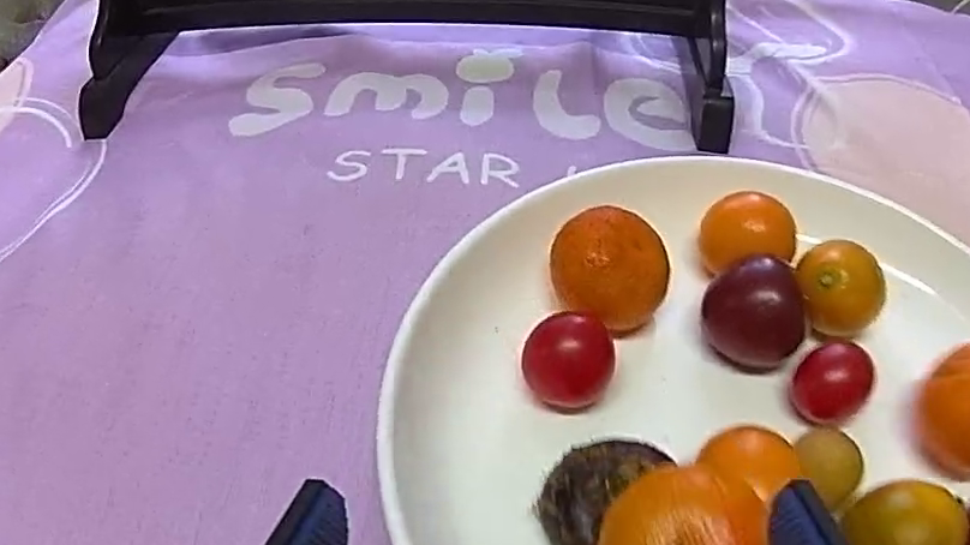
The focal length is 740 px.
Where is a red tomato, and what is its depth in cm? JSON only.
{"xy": [569, 348], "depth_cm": 22.9}
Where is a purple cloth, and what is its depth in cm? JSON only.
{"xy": [63, 387], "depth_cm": 23.4}
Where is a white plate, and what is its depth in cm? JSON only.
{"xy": [469, 447], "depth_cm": 22.7}
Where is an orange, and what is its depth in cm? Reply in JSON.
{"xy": [683, 544], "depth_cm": 16.3}
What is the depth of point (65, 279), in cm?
26.8
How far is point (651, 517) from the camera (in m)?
0.167
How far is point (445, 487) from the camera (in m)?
0.210
